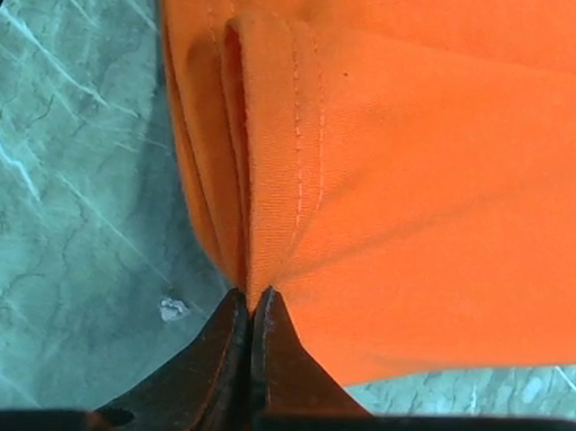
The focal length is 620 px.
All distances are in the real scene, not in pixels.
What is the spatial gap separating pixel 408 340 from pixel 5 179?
0.126m

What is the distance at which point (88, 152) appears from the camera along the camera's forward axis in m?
0.163

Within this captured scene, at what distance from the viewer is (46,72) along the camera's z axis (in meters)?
0.156

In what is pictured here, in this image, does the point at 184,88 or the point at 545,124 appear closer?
the point at 184,88

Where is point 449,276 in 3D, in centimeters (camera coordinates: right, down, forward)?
(5.0, 1.9, 19.3)

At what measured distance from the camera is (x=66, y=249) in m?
0.166

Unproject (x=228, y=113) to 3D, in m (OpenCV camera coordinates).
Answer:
(-0.016, -0.026, 0.161)

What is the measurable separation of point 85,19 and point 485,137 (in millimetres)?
119

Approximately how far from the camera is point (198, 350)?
103 millimetres

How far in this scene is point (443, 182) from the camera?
0.187 meters

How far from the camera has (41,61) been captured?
0.508ft

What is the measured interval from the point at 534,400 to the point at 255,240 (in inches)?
5.22

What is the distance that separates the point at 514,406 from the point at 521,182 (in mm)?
84

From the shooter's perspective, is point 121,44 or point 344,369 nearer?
point 121,44

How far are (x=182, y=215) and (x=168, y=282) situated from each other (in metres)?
0.020

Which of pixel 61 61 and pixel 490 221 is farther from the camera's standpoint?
pixel 490 221

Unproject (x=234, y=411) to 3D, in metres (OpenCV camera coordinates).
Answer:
(-0.007, 0.025, 0.078)

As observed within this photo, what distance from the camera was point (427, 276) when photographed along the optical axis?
191 millimetres

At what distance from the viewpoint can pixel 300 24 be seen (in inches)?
6.55

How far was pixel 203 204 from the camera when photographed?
6.51 inches

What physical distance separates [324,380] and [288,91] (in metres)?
0.091
